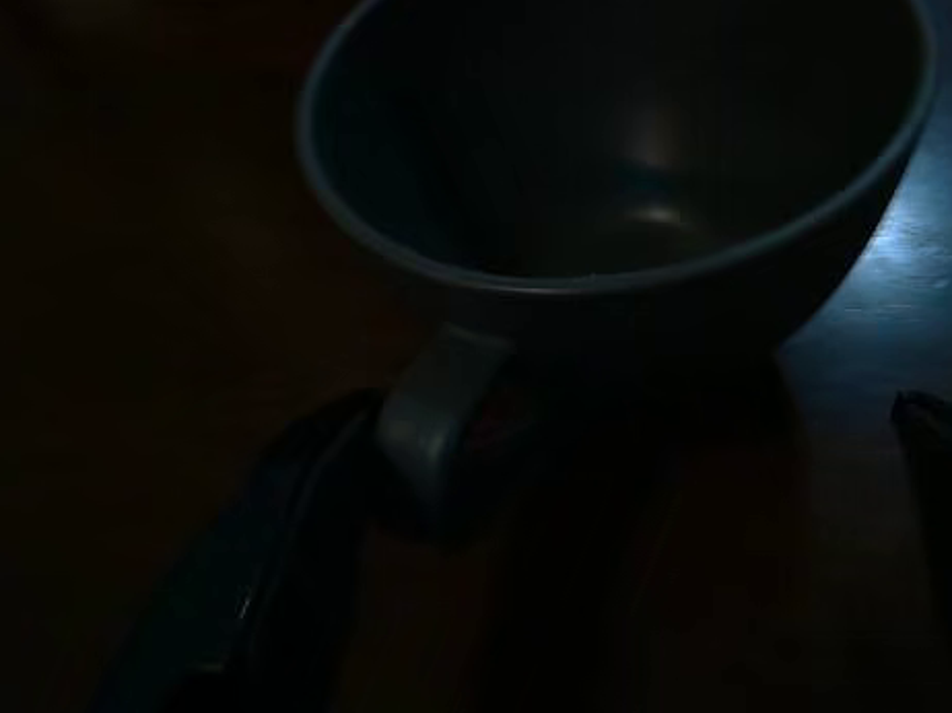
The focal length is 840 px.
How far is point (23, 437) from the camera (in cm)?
18.3
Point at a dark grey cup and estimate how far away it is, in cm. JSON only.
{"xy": [619, 155], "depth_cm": 17.0}
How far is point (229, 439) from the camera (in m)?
0.17
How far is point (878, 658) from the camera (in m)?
0.12
